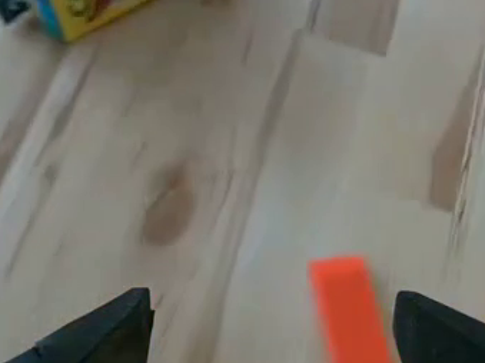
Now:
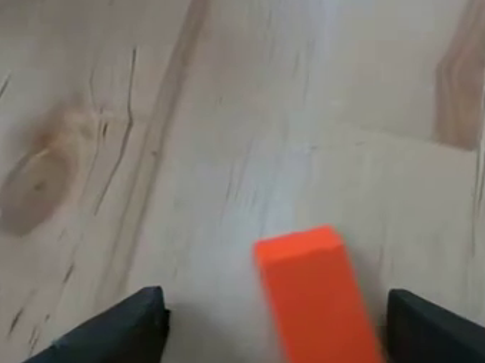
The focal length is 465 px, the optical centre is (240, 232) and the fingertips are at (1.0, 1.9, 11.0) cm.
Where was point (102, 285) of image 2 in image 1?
[213, 284]
